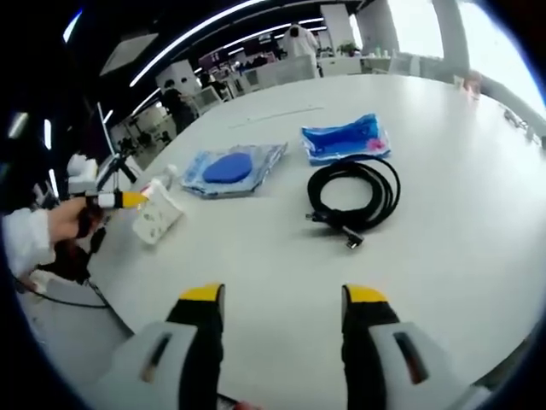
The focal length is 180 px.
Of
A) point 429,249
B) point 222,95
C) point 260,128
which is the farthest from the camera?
point 222,95

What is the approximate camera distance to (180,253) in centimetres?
22.0

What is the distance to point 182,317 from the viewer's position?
6.4 centimetres

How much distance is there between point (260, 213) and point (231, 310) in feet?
0.398

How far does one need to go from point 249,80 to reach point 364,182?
287.0cm

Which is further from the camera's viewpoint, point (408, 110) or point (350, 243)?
point (408, 110)

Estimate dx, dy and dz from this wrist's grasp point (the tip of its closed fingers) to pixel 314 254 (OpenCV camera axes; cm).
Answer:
(2.1, -0.9, 4.0)

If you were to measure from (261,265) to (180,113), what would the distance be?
392.7cm

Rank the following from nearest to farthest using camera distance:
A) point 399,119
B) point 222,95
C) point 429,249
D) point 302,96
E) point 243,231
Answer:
point 429,249 < point 243,231 < point 399,119 < point 302,96 < point 222,95

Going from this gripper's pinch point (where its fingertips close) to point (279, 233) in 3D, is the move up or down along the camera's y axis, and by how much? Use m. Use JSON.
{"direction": "up", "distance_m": 0.027}

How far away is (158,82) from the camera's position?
3410 mm

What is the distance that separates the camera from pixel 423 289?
4.20 inches

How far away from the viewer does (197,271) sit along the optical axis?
193mm

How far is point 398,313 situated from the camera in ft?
0.340

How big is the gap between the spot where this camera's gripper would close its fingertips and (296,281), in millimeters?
30

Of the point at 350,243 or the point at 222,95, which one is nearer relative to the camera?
the point at 350,243

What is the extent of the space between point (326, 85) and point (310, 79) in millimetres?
269

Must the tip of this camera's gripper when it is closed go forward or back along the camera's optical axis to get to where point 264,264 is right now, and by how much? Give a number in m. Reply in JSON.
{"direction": "forward", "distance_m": 0.048}

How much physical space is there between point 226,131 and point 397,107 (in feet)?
1.652

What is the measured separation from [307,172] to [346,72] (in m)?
3.198

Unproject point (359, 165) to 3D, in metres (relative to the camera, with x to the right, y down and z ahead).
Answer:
(0.107, -0.057, 0.222)

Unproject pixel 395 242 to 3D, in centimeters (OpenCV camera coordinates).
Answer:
(11.2, 3.4, 14.7)

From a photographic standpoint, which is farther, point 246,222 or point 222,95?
point 222,95

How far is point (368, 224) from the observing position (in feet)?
0.534

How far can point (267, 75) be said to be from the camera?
1096 mm

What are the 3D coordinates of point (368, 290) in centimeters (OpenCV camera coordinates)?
(5.2, 5.0, 9.0)

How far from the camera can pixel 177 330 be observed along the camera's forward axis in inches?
2.08
